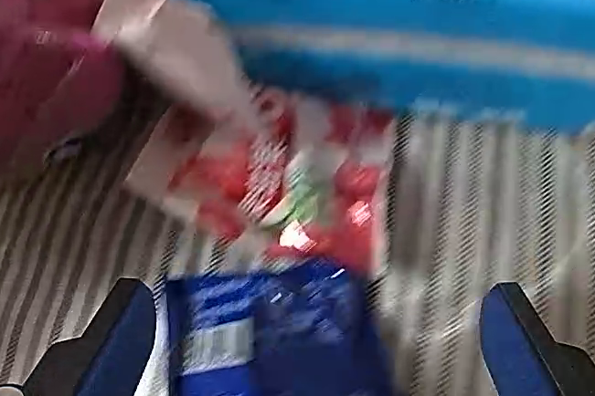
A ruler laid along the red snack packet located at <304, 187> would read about 7 centimeters.
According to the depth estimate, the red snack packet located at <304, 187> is 15 centimeters from the camera.
